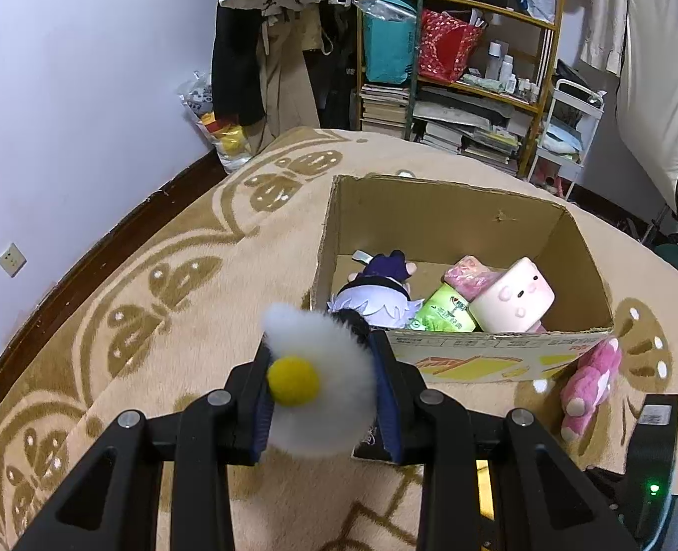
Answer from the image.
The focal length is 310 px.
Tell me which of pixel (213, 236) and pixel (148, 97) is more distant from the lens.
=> pixel (148, 97)
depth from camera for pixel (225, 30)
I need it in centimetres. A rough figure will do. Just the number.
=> 72
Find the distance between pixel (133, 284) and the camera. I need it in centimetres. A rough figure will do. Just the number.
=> 33
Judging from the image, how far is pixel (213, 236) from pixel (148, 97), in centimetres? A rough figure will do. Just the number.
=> 87
